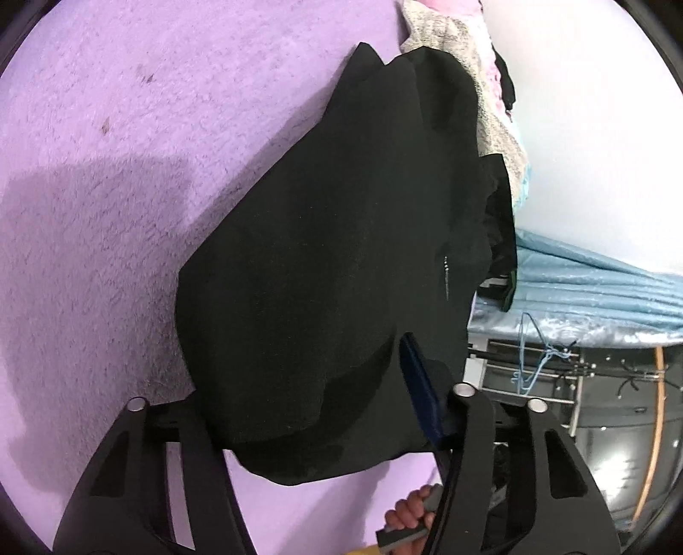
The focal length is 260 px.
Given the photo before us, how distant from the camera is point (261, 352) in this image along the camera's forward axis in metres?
0.079

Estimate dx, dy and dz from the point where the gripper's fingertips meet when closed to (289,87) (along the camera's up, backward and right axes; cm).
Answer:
(15.8, -0.4, -3.0)

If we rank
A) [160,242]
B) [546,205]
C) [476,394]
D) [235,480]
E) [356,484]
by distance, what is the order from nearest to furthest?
[476,394], [160,242], [235,480], [356,484], [546,205]

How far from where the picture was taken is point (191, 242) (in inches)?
4.12

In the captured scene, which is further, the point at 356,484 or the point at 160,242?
the point at 356,484

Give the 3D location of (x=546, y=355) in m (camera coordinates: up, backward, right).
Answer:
(-0.271, -0.708, 0.756)

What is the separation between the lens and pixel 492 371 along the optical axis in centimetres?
113.8

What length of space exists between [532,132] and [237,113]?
1.207m

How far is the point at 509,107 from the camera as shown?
0.600 metres

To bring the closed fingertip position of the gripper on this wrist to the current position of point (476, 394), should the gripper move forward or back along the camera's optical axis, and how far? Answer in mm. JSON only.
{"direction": "back", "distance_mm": 58}

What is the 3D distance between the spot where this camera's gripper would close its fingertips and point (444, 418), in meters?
0.071

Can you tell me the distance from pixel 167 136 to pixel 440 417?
15.0cm

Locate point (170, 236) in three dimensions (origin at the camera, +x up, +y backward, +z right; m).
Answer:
(0.019, -0.096, -0.071)

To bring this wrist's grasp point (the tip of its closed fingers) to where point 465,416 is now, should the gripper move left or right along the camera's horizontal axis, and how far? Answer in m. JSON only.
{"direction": "right", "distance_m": 0.039}

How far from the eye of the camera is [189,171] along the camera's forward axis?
99mm

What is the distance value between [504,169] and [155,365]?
41.1 cm

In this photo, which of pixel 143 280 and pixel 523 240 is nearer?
pixel 143 280

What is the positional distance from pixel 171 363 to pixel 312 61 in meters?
0.213

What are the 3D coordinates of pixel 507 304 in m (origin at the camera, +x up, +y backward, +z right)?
(-0.107, -1.002, 0.759)

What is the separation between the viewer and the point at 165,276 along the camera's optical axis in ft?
0.316

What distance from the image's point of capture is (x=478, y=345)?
45.90 inches

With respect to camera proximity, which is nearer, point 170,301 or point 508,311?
point 170,301

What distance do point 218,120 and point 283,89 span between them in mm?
53

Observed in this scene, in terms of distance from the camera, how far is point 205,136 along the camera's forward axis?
0.102 meters

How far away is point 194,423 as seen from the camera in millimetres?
61

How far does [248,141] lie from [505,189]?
341 mm

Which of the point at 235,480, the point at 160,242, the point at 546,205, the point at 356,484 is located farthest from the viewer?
the point at 546,205
